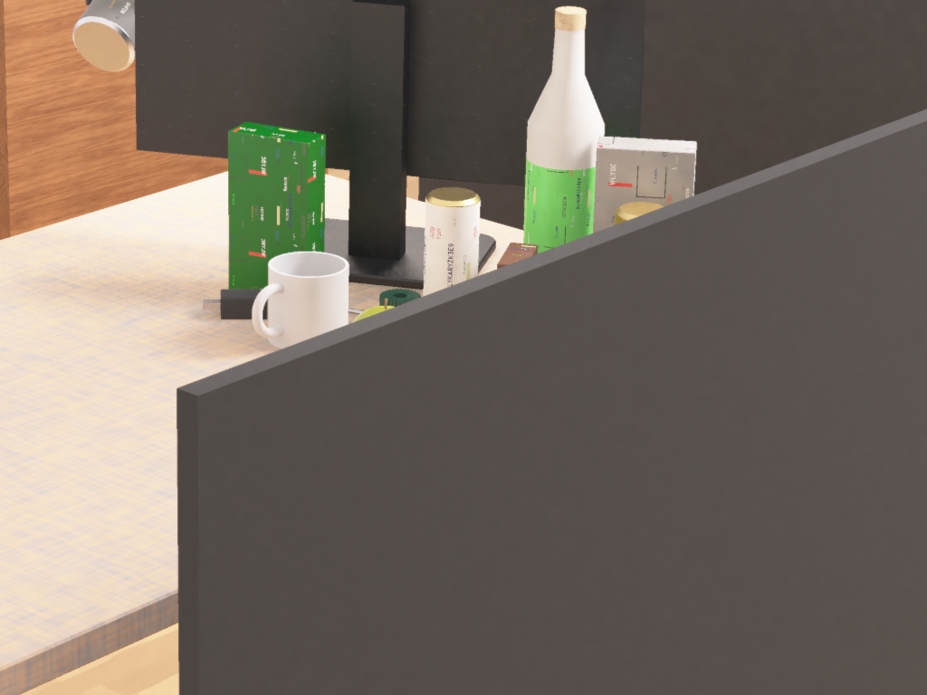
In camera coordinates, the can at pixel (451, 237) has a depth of 287 centimetres.
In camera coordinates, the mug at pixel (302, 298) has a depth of 282 centimetres.
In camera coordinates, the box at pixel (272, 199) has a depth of 293 centimetres.
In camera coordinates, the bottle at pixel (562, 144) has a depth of 290 centimetres.
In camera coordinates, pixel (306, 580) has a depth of 211 centimetres.
